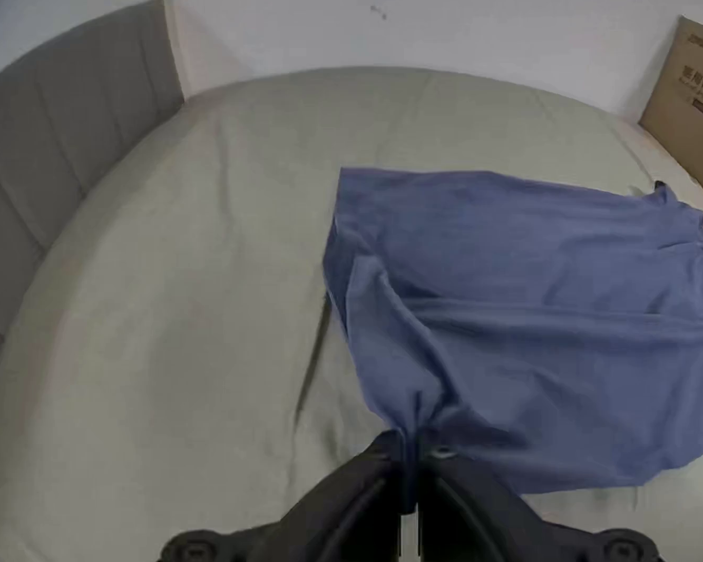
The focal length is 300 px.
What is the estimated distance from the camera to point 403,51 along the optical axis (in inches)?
26.30

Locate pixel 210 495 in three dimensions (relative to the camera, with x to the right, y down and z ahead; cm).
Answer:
(-10.1, 13.5, 15.1)

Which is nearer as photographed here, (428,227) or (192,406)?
(192,406)

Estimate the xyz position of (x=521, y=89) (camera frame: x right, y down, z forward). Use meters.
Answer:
(0.432, -0.544, 0.624)

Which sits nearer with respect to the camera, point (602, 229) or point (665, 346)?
point (665, 346)

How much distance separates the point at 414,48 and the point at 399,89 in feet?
0.839

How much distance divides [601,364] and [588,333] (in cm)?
2.7

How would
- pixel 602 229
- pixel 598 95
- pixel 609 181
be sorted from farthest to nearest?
1. pixel 598 95
2. pixel 609 181
3. pixel 602 229

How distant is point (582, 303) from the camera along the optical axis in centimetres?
20.3

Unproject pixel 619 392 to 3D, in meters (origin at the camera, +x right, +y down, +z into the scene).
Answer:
(0.197, 0.081, 0.150)

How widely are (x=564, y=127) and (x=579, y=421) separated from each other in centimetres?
60.4

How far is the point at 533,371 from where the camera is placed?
0.557 feet

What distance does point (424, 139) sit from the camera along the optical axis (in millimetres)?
393

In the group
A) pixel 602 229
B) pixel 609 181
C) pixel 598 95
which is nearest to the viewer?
pixel 602 229

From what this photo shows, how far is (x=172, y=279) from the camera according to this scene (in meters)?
0.267

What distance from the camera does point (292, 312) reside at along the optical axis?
0.230m

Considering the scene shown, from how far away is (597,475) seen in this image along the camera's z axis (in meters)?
0.120

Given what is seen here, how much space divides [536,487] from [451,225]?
231mm

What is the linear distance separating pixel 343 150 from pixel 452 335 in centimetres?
29.5

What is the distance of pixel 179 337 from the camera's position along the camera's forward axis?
0.226 metres

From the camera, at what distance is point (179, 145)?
48.7 centimetres

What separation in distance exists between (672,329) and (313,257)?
348mm

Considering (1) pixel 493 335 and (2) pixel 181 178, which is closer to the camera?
(1) pixel 493 335
